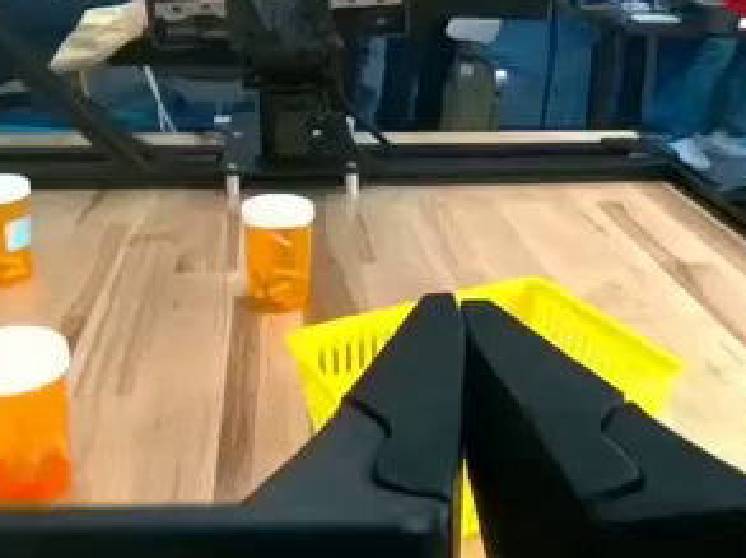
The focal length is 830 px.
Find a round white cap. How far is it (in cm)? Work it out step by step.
Position in the image: (278, 210)
Opposite edges: (243, 211), (314, 211)
Size in pixels = 314 - 243 = 71 px
True size ≈ 4.4 cm
Distance from the camera = focal length · true size / size in pixels = 830 · 4.4 / 71 = 51.4 cm
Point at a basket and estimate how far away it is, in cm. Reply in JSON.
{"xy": [334, 347], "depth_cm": 39.1}
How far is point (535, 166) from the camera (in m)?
0.801
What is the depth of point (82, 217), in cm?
66.6
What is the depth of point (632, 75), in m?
2.813
